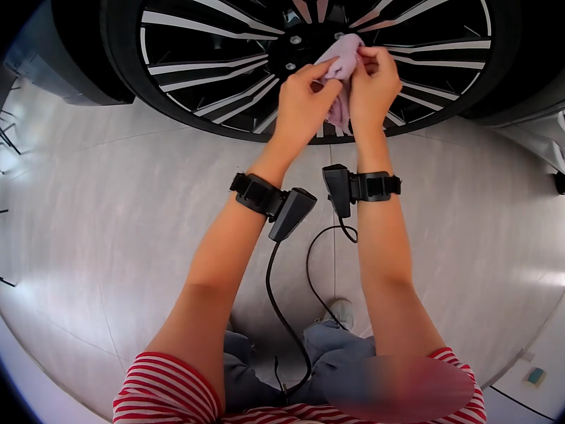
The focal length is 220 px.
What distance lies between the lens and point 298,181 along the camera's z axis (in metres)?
0.592

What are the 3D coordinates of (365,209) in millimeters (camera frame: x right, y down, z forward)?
(111, -4, 278)

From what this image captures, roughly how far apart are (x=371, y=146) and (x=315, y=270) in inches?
16.06

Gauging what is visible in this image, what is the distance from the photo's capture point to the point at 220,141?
0.572 meters

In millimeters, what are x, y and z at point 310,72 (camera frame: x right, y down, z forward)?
(30, -162, 214)

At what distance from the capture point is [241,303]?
0.554 metres

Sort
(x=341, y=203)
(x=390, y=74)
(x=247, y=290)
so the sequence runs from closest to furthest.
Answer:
(x=390, y=74) < (x=341, y=203) < (x=247, y=290)

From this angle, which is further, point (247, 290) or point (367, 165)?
point (247, 290)

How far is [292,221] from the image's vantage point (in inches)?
10.21

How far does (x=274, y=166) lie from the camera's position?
0.236 metres

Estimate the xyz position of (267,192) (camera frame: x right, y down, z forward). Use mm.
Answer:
(-17, -22, 242)

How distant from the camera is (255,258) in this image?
0.566m

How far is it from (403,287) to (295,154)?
206 millimetres

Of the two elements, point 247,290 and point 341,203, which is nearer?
point 341,203

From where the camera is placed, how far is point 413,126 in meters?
0.403

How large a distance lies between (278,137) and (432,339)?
294 mm

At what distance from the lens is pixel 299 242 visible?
0.575 metres

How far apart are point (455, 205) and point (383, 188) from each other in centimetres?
64.1

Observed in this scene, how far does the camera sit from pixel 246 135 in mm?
473

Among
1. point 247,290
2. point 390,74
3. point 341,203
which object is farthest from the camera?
point 247,290

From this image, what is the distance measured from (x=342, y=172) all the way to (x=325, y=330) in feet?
1.137

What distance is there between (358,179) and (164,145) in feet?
1.884
